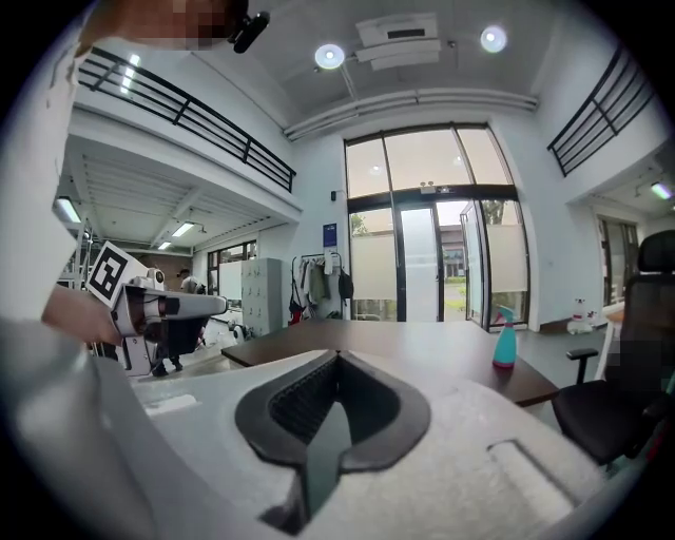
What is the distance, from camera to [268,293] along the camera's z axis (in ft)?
10.036

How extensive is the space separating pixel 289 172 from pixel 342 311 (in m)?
3.220

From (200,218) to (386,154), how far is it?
4326 mm

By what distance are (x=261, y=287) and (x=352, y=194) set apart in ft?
8.828

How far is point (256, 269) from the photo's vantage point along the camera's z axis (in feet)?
10.263

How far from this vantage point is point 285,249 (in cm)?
338.8

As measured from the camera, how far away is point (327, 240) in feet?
9.805

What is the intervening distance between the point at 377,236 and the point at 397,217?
51.3cm

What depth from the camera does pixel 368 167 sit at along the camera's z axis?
9.879 ft

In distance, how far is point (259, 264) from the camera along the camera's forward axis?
10.165ft

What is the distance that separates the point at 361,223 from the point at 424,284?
165.7cm

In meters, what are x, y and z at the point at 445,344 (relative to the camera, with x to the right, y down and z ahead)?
(0.475, 0.314, 0.612)

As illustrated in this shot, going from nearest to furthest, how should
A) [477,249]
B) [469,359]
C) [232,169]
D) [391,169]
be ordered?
[469,359]
[232,169]
[477,249]
[391,169]

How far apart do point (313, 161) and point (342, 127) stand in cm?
107.9

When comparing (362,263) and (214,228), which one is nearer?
(362,263)

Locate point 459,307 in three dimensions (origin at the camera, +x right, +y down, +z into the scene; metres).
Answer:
(2.423, 0.670, 2.785)

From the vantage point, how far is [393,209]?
2.771 m

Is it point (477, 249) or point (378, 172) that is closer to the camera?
point (477, 249)

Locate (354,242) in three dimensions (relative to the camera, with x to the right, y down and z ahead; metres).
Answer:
(0.301, -0.636, 3.115)

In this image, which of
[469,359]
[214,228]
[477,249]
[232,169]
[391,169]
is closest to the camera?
[469,359]

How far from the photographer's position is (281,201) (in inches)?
106.37

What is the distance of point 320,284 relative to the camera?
8.635 feet

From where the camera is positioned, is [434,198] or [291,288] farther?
[291,288]
